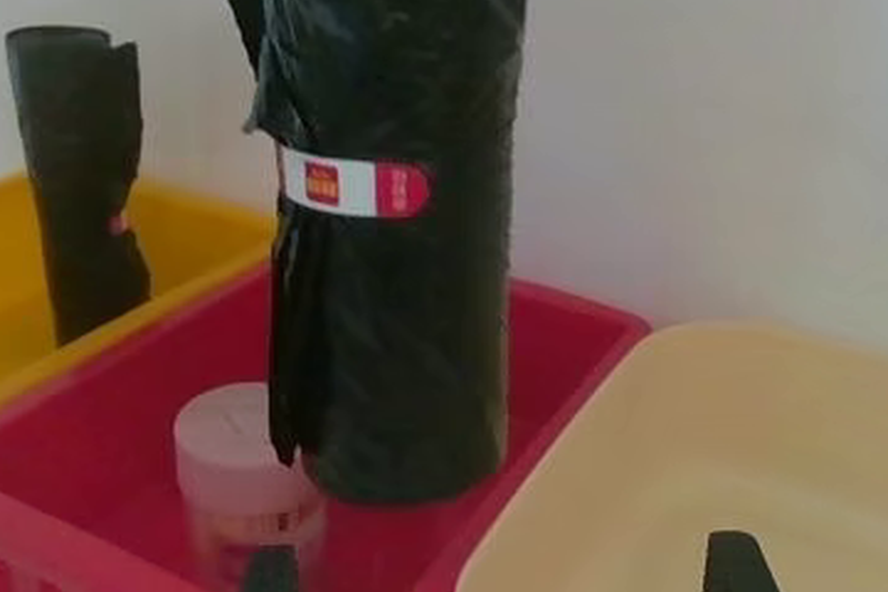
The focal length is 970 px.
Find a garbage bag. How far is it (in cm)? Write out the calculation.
Location: (75, 82)
Edge pixels: (34, 187), (136, 173)
Span in pixels = sqrt((136 - 34)^2 + (187 - 173)^2) = 103 px
Real span ≈ 4.7 cm
Distance from the camera = focal length * real span / span in pixels = 970 * 4.7 / 103 = 44.3 cm
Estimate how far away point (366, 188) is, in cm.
18.9
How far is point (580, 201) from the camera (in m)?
0.465
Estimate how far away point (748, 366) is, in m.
0.424
